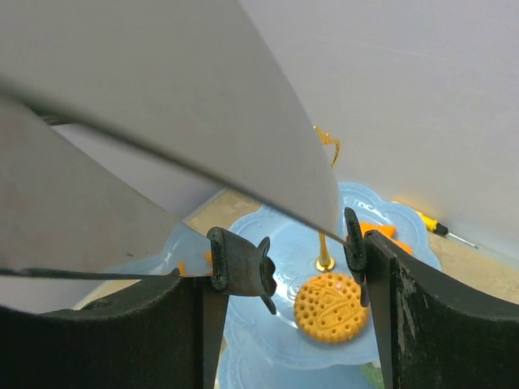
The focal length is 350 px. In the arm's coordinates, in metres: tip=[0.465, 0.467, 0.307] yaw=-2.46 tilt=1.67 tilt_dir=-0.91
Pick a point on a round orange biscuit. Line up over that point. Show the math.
Round orange biscuit: at (330, 315)
Spot straight below the gripper: (318, 329)
Error right in the image ≈ 0.008 m
Error up in the image ≈ 0.009 m
Image right, in the arm's axes = (cos(yaw), sin(yaw)) = (cos(-2.46), sin(-2.46)) = (-0.777, -0.630)
Image up, in the arm's axes = (-sin(yaw), cos(yaw)) = (0.630, -0.777)
Move = error right × image right + error up × image up = 0.008 × (-0.777, -0.630) + 0.009 × (0.630, -0.777) = (-0.001, -0.012) m
Goal = tip + move = (0.465, 0.467) + (-0.001, -0.012) = (0.464, 0.455) m
Length of the move = √((-0.001)² + (-0.012)²) = 0.012 m
Lined up before the move (within 0.02 m)? 0.012 < 0.02, so yes
